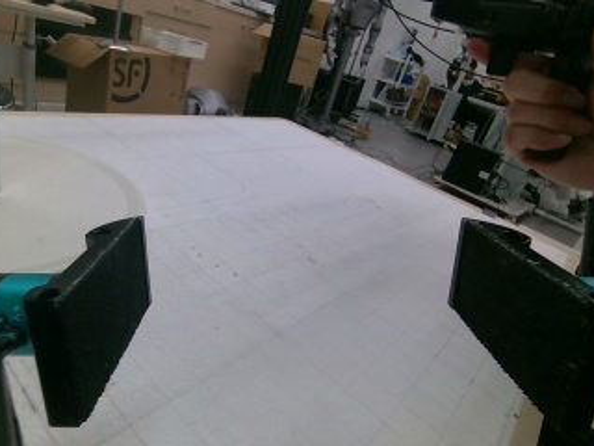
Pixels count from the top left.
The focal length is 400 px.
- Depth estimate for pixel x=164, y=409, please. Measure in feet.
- Approximately 0.6 ft.
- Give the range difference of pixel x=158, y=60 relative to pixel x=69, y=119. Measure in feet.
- The gap is 4.4 ft.
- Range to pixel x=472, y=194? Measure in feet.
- 10.0 ft.
